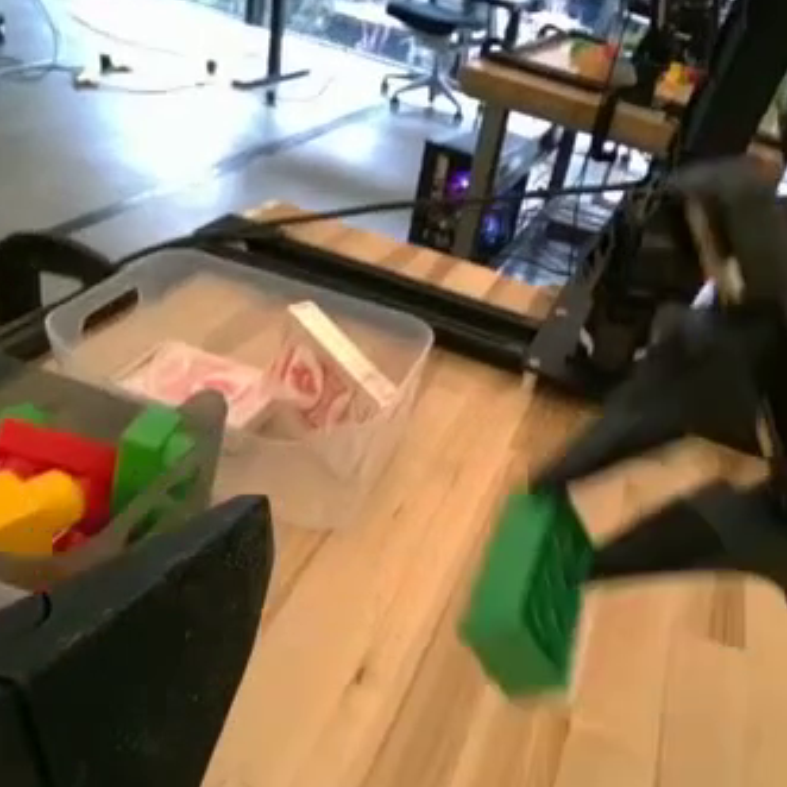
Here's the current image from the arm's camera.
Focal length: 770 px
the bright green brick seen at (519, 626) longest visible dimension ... 6 cm
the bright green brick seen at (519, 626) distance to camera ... 21 cm
